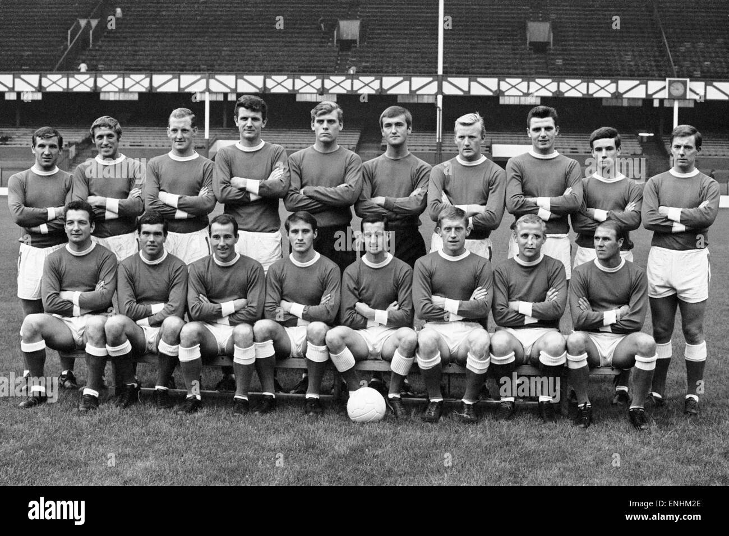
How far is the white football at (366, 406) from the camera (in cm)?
516.0
